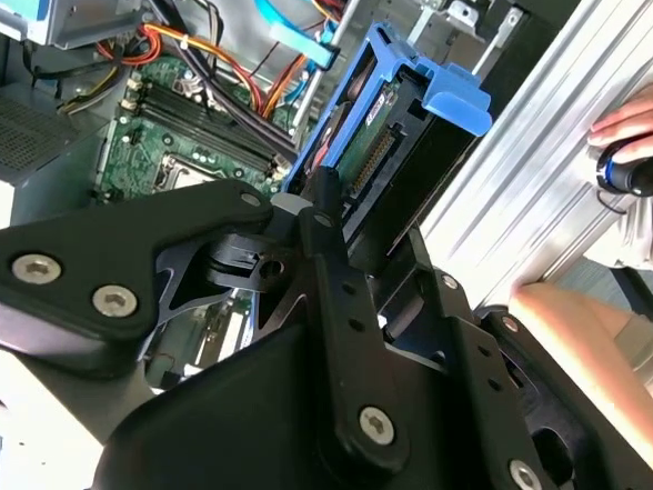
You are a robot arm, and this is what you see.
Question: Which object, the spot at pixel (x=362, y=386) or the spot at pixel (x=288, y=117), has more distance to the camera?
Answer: The spot at pixel (x=288, y=117)

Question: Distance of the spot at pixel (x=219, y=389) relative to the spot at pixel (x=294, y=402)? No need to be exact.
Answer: About 12 mm

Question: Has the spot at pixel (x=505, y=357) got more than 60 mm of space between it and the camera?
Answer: Yes

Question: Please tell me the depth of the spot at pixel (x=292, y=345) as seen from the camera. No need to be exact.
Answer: About 81 mm

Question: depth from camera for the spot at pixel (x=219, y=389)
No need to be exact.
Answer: About 66 mm

